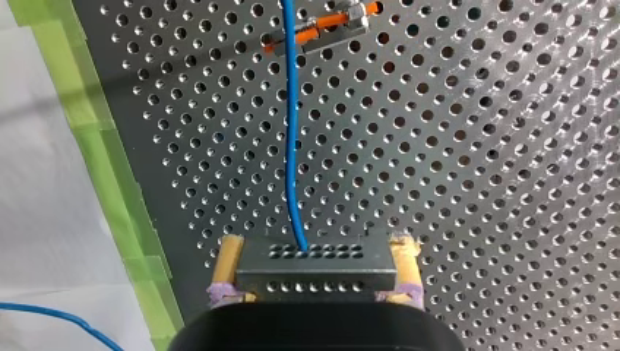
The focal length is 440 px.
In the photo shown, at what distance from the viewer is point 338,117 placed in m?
0.331

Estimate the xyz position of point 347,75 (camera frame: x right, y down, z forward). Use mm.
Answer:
(26, -82, 319)

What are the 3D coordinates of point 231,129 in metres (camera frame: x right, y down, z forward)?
(-0.063, -0.046, 0.345)

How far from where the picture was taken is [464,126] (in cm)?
32.2

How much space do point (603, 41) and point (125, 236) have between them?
1.295ft

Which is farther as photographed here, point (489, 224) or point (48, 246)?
point (48, 246)

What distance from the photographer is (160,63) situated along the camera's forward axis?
0.330 metres

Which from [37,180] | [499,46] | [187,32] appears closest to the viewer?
[499,46]

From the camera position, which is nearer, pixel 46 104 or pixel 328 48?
pixel 328 48

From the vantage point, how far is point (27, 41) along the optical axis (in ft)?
1.104

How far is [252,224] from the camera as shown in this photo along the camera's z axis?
37.8 centimetres

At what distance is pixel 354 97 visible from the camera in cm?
32.5

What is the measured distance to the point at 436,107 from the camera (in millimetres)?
319

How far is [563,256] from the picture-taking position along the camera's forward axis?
350mm

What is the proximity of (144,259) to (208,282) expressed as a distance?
0.201 feet

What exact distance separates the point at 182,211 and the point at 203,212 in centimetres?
1.9

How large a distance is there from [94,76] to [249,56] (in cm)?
12.3

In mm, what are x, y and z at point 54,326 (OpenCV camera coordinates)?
(-260, 140, 446)

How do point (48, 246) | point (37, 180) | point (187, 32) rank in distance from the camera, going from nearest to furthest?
point (187, 32) < point (37, 180) < point (48, 246)

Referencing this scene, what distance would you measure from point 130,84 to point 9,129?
12.1 cm

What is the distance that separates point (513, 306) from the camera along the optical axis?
1.223 feet

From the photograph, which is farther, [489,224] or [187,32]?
[489,224]

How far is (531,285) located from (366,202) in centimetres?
15.3
